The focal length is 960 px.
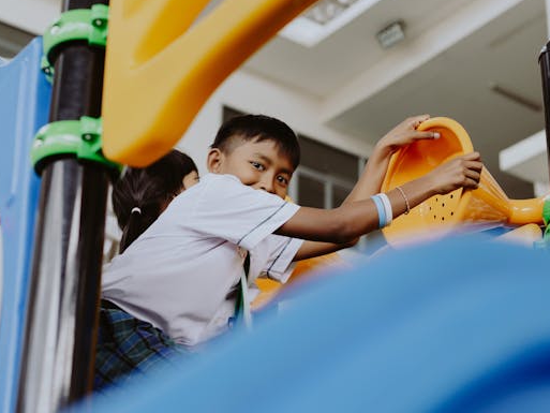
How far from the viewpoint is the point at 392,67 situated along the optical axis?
5624 millimetres

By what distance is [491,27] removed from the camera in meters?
5.13

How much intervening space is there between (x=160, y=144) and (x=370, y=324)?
1.12 ft

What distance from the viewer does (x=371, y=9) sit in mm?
5185

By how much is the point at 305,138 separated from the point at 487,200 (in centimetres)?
483

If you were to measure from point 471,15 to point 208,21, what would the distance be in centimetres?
487

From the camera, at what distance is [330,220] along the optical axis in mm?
1034

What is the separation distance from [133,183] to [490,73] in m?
4.49

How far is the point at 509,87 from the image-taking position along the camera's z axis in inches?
223

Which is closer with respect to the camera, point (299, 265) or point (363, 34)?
point (299, 265)

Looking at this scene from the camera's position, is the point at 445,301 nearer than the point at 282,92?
Yes

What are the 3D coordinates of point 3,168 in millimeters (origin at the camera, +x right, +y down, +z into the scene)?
(-196, -27, 693)

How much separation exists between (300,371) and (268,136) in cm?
108

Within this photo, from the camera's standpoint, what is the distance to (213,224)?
1.07 m

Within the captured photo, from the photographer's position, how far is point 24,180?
0.66 m

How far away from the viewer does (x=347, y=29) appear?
212 inches

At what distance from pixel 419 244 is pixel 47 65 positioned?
0.51 m

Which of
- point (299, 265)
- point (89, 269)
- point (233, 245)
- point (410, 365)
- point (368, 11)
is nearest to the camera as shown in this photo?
point (410, 365)

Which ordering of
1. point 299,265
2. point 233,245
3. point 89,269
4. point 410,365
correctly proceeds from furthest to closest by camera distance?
point 299,265, point 233,245, point 89,269, point 410,365

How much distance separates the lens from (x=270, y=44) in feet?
17.8

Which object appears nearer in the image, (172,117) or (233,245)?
(172,117)

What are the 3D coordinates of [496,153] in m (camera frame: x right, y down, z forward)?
(1.48, -0.35, 6.39)

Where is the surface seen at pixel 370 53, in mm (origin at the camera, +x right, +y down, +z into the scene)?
(560, -899, 5628)
